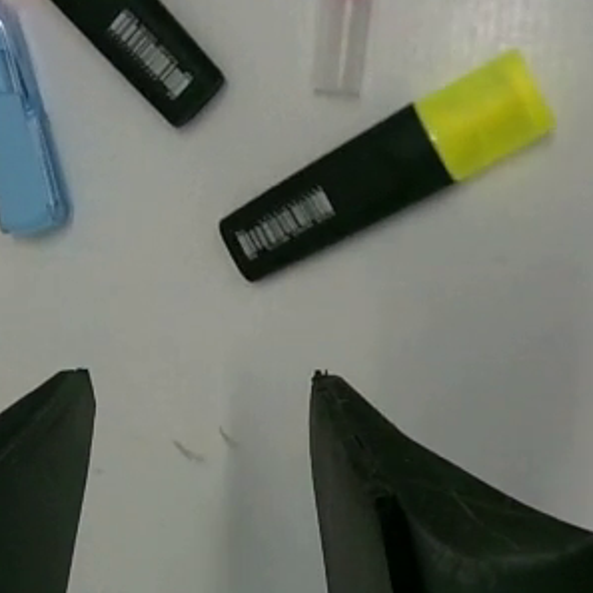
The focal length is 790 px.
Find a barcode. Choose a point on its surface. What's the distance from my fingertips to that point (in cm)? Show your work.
Where the fingertips would meet: at (193, 396), depth ≈ 14.9 cm
Barcode: at (130, 32), depth ≈ 25.2 cm
Forward = object depth − fingertip depth = 25.2 − 14.9 = 10.3 cm
Right of the fingertips ≈ -2.5 cm
Down from the fingertips ≈ -10.4 cm
Straight-line distance = √(forward² + right² + down²) = √(10.3² + (-2.5)² + (-10.4)²) = 14.8 cm
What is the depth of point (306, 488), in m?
0.270
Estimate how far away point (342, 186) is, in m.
0.237
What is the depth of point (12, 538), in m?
0.099
